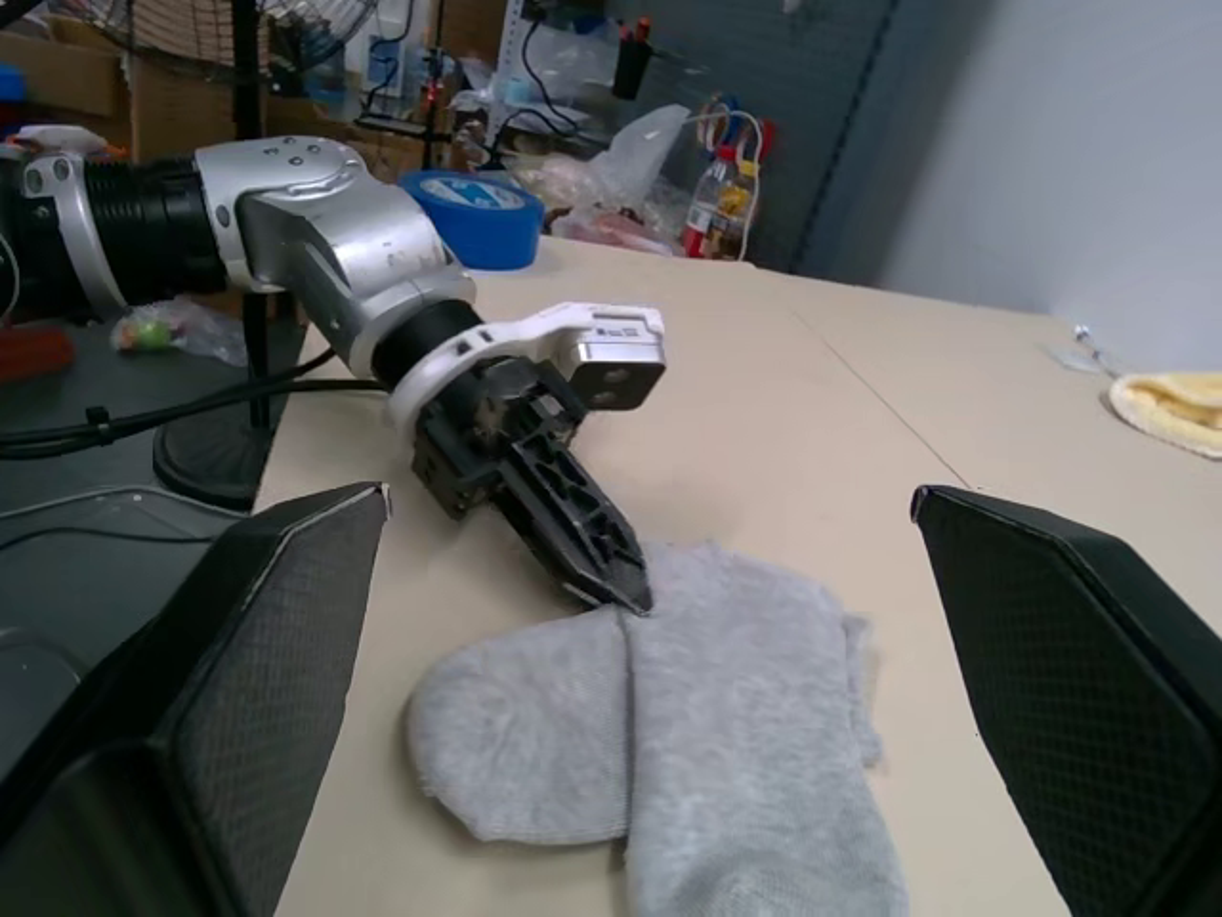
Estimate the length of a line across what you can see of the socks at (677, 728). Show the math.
Real size: about 14.8 cm
Edges: (407, 728), (873, 728)
Apparent size = 873 - 407 = 466 px
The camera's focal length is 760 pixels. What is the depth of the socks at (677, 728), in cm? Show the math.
Depth = focal length * real size / apparent size = 760 * 14.8 / 466 = 24.1 cm
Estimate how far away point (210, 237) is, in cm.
29.0
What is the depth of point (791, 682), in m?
0.250
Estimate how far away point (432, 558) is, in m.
0.293
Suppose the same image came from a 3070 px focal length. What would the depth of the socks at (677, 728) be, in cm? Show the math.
Depth = focal length * real size / apparent size = 3070 * 14.8 / 466 = 97.5 cm
